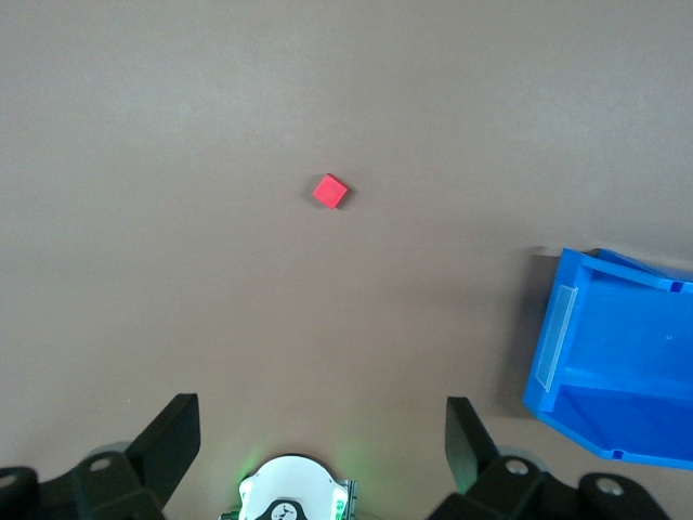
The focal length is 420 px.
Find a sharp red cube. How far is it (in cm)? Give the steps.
Location: (330, 190)
Edges: (322, 203), (338, 180)
Span in the image = sqrt((338 - 322)^2 + (203 - 180)^2) = 28 px
Physical span ≈ 3.8 cm
Depth = focal length * physical span / span in the image = 420 * 3.8 / 28 = 57.0 cm
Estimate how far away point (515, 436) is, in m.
0.658
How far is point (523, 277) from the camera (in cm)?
59.7
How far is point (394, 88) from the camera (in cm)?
54.7
